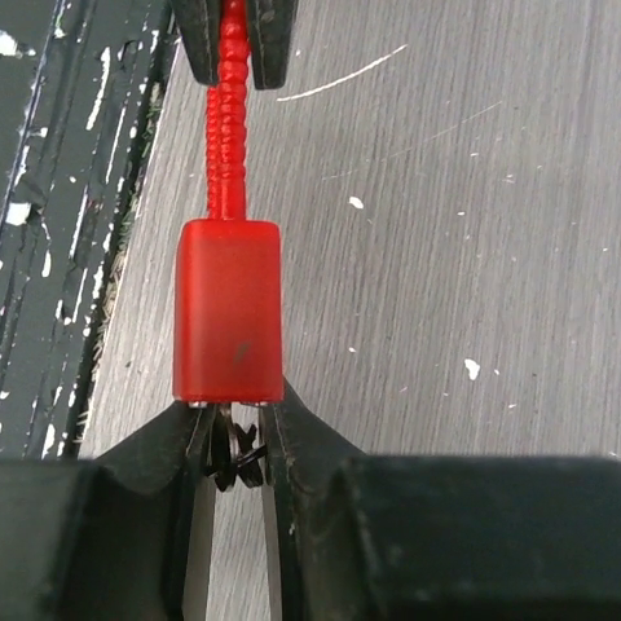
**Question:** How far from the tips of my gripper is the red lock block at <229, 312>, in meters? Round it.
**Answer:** About 0.07 meters.

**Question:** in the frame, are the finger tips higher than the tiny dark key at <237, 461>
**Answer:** Yes.

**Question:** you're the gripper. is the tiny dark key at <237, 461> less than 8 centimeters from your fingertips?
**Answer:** Yes.

